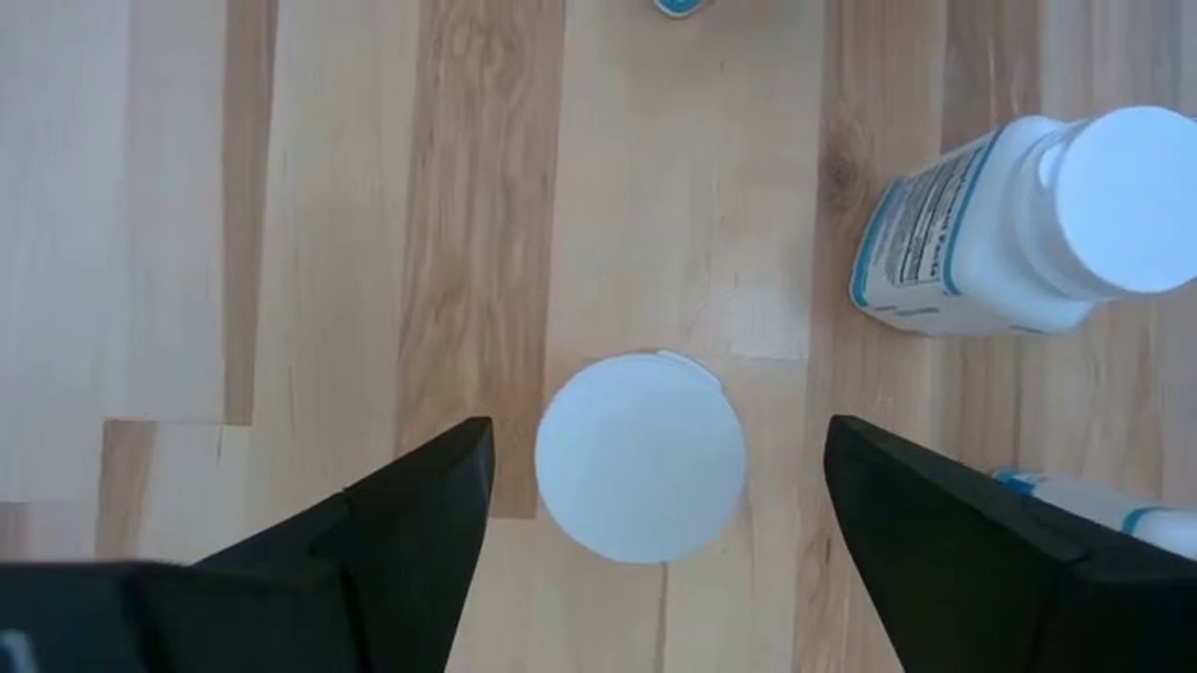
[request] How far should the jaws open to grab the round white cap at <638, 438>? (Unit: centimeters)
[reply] about 4 cm
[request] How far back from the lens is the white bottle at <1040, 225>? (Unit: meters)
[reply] about 0.13 m
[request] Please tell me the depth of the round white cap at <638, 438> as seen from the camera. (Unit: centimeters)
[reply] about 13 cm
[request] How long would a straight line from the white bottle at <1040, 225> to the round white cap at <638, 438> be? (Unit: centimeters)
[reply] about 10 cm
